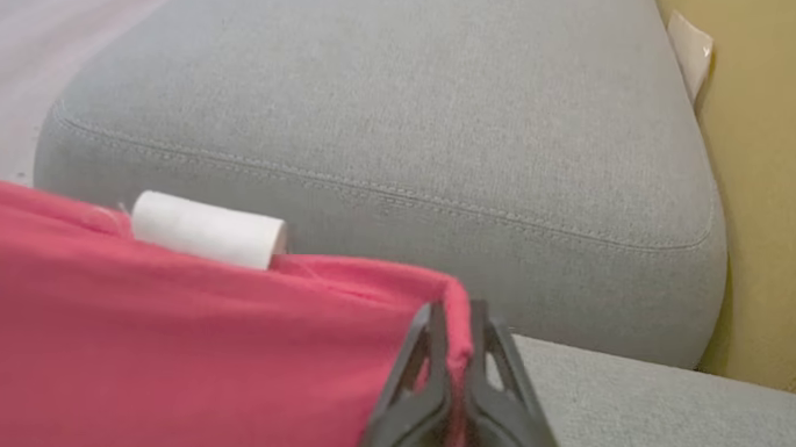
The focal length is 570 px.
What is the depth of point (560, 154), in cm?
43.9
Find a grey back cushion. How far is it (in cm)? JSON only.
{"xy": [400, 88], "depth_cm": 45.7}
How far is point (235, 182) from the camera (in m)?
0.409
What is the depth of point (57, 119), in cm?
42.1
